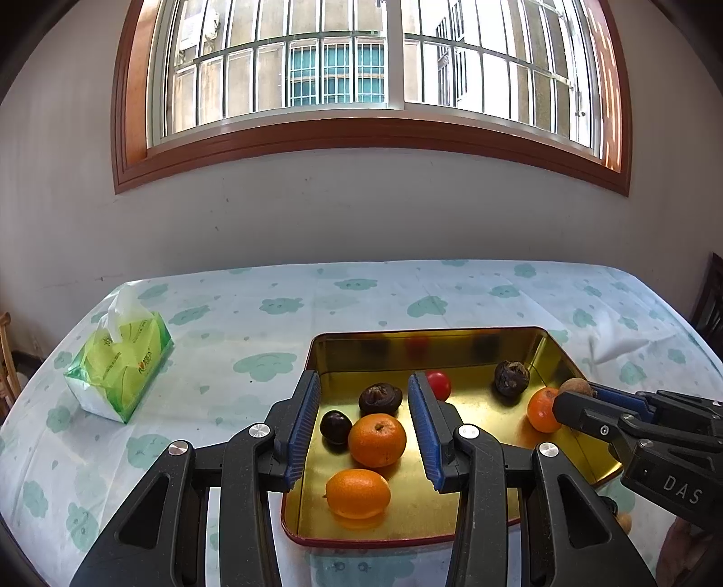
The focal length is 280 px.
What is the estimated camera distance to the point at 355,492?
0.14m

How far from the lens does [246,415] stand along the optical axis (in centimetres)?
21.9

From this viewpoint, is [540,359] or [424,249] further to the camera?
[424,249]

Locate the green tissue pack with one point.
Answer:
(118, 363)

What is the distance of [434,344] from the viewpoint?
0.25 m

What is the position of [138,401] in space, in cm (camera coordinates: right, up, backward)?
(-23.6, -10.0, -20.7)

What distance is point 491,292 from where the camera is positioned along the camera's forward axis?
41.9cm

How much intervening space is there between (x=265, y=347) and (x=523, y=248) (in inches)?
25.64

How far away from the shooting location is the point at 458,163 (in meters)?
0.53

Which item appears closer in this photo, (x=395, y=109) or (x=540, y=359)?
(x=540, y=359)

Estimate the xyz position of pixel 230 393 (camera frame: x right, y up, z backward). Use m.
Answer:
(-0.129, -0.085, -0.240)

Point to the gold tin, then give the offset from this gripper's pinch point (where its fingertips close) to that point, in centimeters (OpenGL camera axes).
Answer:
(452,343), offset (8.5, -0.1, -12.4)

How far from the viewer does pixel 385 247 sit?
0.62 meters

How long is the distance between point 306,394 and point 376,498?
93 millimetres

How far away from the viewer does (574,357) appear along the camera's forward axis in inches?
10.35

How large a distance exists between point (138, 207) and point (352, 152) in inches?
22.61

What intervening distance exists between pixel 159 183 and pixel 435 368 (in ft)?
2.37

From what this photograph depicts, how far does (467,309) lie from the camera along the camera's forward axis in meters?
0.37

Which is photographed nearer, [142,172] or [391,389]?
[391,389]
